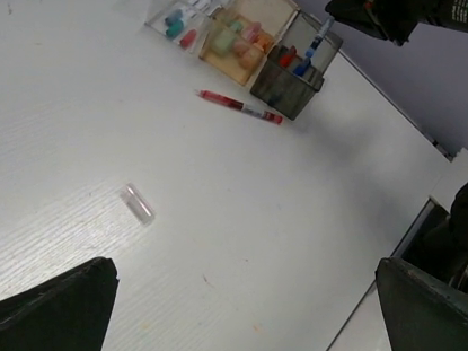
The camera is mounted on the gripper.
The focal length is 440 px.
gripper tip distance to the red pen @ (x=208, y=95) ... 44.3 centimetres.
